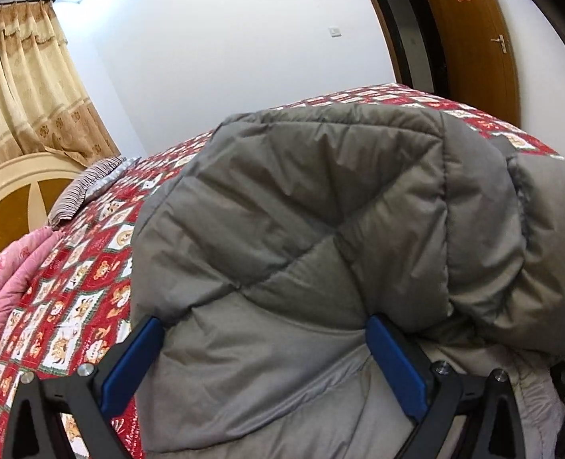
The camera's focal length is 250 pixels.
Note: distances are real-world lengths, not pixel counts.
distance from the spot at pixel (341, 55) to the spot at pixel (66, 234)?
217.1cm
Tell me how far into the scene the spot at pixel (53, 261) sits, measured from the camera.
42.3cm
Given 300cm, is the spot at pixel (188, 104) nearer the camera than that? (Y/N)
Y
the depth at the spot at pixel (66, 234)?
63.8cm
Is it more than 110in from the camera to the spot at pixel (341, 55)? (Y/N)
N
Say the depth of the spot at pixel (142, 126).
189.9cm
